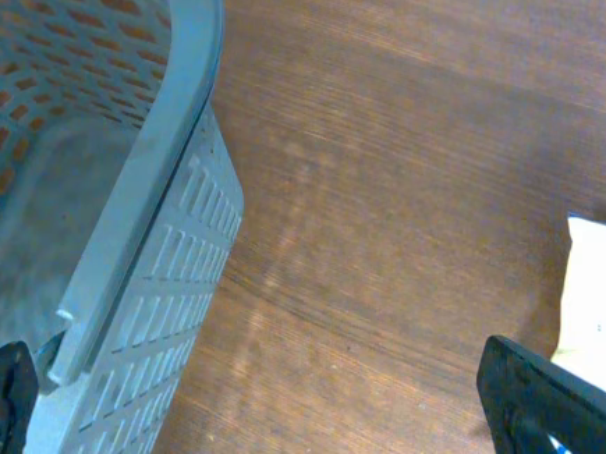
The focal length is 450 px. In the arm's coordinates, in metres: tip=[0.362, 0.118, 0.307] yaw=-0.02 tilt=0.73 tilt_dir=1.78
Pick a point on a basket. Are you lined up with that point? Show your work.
Basket: at (28, 197)
Spot straight below the gripper: (328, 330)
Offset right in the picture ≈ -0.285 m
Offset up in the picture ≈ 0.121 m
Picture right, in the arm's axes = (cos(yaw), sin(yaw)) = (cos(-0.02), sin(-0.02)) = (1.000, -0.020)
Picture up, in the arm's axes = (-sin(yaw), cos(yaw)) = (0.020, 1.000)
Move = offset right × picture right + offset up × picture up = -0.285 × (1.000, -0.020) + 0.121 × (0.020, 1.000) = (-0.283, 0.127) m
Target = tip + move = (0.362, 0.118) + (-0.283, 0.127) = (0.079, 0.245) m
Distance to move = √((-0.283)² + 0.127²) = 0.310 m
Lined up (within 0.02 m)? 0.310 ≥ 0.02, so no
